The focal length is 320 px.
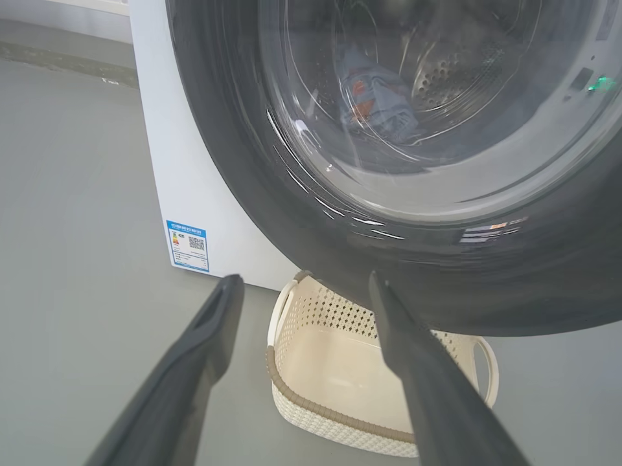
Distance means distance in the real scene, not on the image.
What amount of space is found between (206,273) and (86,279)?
0.202 meters

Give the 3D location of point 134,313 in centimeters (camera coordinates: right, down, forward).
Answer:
(-28.4, 13.1, 51.3)

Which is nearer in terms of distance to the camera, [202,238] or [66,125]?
[202,238]

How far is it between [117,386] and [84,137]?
0.604 m

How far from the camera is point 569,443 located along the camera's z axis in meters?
0.466

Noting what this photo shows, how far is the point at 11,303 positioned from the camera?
1.577 ft

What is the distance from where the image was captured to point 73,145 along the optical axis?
2.363ft

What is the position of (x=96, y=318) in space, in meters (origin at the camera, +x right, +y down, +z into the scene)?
(-0.335, 0.135, 0.495)

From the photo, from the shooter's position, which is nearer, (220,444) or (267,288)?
(220,444)

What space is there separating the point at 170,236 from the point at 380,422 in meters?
0.429

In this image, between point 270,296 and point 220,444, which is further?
point 270,296

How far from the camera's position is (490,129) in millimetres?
358

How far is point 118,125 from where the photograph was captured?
788 mm

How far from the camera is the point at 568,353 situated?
1.955 feet

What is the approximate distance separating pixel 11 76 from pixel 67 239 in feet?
2.090

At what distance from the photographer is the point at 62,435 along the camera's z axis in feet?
1.224

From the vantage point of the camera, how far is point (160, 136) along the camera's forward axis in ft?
1.305

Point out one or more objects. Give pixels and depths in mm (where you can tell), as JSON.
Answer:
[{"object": "glass", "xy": [377, 98]}, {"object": "blue label sticker", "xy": [188, 244], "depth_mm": 523}]
